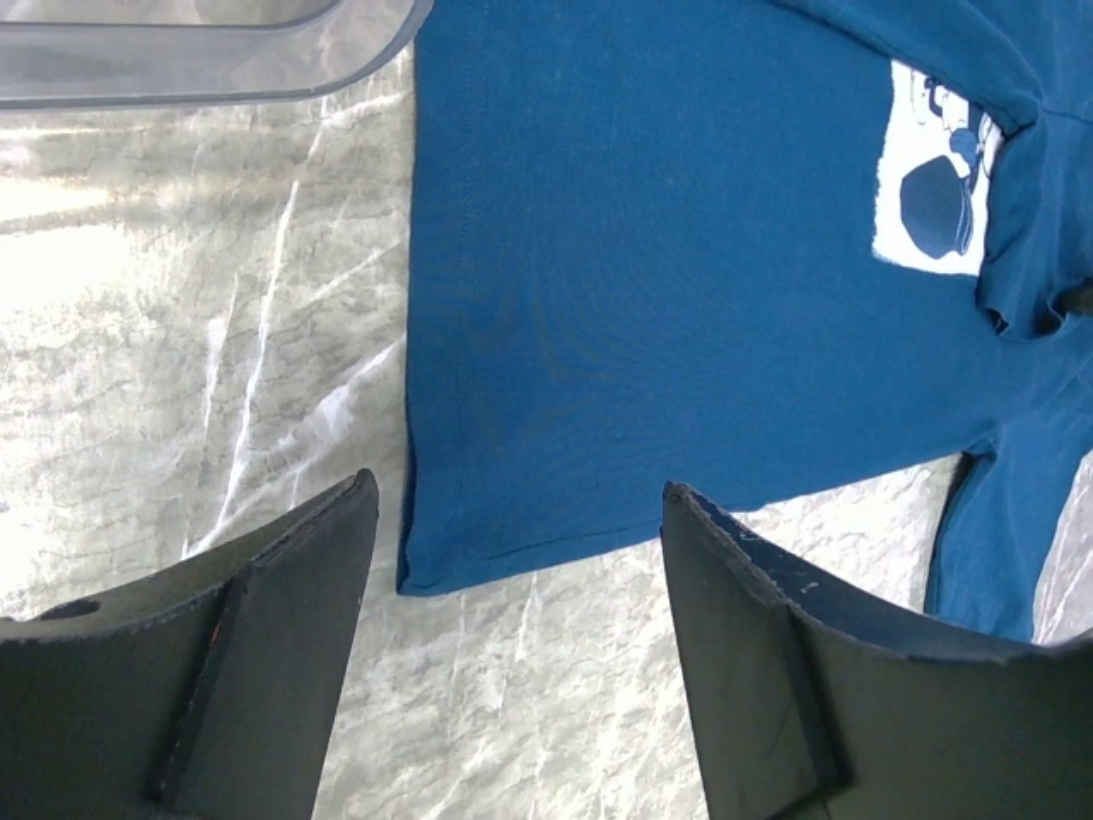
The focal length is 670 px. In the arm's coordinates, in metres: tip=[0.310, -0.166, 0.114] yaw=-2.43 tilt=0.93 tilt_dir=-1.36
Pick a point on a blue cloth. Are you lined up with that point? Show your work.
Blue cloth: at (654, 299)
Spot straight below the gripper: (373, 439)
Gap right in the image ≈ 0.123 m
Gap up in the image ≈ 0.054 m
Image right, in the arm's axes = (cos(yaw), sin(yaw)) = (cos(-2.43), sin(-2.43)) = (-0.757, -0.653)
Image up, in the arm's axes = (-sin(yaw), cos(yaw)) = (0.653, -0.757)
Move = gap right · image right + gap up · image up = 0.123 · (-0.757, -0.653) + 0.054 · (0.653, -0.757) = (-0.058, -0.121) m
Goal = tip + move = (0.310, -0.166) + (-0.058, -0.121) = (0.252, -0.287) m
Distance to move = √((-0.058)² + (-0.121)²) = 0.134 m
Lined up (within 0.02 m)? 0.134 ≥ 0.02, so no
